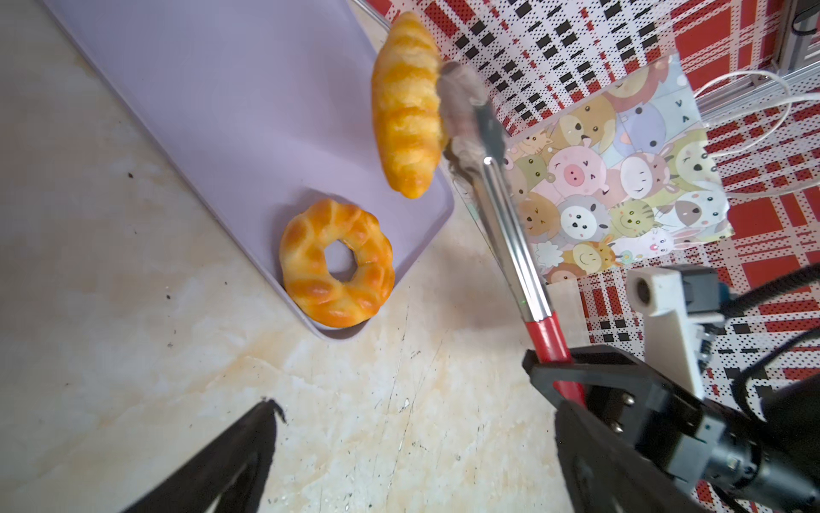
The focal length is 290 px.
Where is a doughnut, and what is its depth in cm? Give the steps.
Location: (337, 303)
Opposite edges: (306, 210), (366, 319)
Size in pixels = sqrt((366 - 306)^2 + (319 - 210)^2) = 124 px
Actual size: about 9.8 cm
Depth = focal length * actual size / size in pixels = 290 * 9.8 / 124 = 22.9 cm
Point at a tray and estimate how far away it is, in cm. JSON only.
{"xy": [240, 79], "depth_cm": 24.3}
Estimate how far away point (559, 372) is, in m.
0.220
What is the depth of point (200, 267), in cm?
19.3
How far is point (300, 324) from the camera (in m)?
0.231
